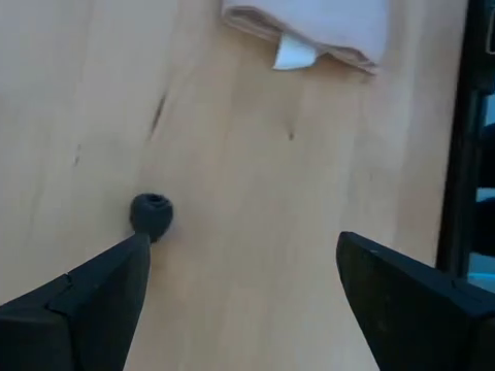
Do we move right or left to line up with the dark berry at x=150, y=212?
Easy: left.
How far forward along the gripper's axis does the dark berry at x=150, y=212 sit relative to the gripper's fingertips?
About 6.8 centimetres along the axis.
